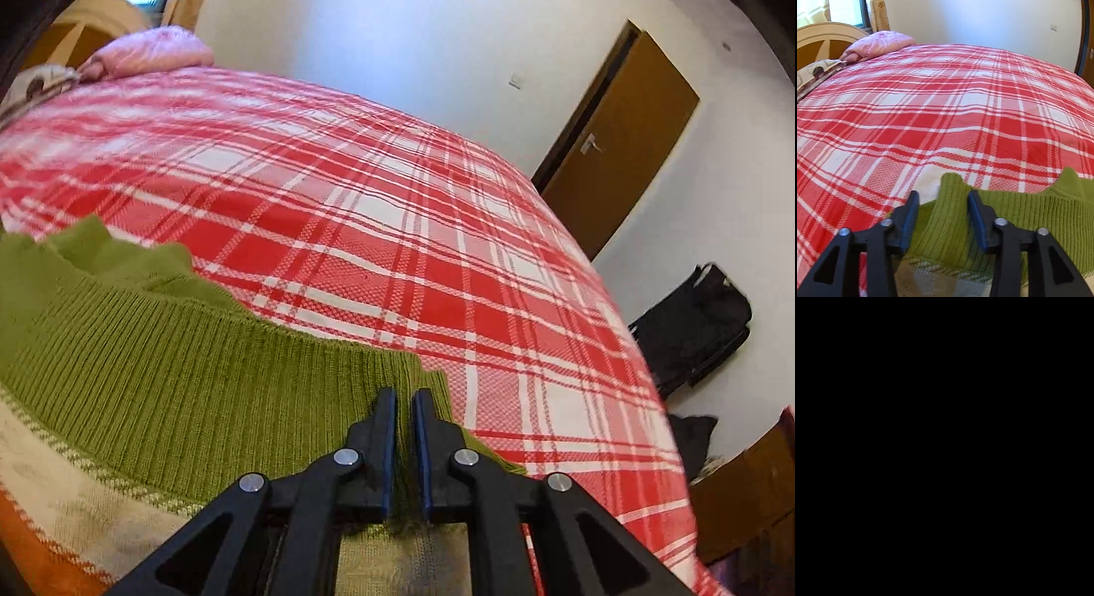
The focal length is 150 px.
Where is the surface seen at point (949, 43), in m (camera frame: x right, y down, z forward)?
(0.068, -1.422, 1.595)

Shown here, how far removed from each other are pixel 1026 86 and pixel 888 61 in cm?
60.0

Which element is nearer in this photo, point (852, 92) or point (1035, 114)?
point (1035, 114)

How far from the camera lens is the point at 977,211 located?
0.087 metres

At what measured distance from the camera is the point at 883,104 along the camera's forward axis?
27.1 centimetres

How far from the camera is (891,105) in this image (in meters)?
0.264

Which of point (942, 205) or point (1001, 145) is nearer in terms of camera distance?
point (942, 205)

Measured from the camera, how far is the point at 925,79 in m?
0.354

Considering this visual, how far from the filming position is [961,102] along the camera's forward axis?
253 mm

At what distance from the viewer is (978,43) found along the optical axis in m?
1.514

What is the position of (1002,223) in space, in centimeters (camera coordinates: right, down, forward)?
(3.2, 4.2, 7.1)

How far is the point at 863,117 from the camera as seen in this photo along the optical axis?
0.243 meters

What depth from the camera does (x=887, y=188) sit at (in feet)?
0.457

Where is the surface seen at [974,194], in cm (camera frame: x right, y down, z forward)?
(2.2, 3.5, 10.6)

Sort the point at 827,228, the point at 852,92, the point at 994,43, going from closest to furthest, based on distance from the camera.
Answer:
1. the point at 827,228
2. the point at 852,92
3. the point at 994,43

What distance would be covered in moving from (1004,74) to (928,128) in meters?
0.339

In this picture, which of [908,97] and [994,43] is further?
[994,43]

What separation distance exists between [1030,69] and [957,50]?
0.440 m

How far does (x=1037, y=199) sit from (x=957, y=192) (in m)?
0.076

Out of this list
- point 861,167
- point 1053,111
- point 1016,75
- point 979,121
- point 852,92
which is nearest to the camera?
point 861,167

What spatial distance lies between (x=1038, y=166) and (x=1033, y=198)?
0.171ft

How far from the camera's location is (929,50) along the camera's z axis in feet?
2.370

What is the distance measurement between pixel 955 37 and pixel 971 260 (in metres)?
2.121
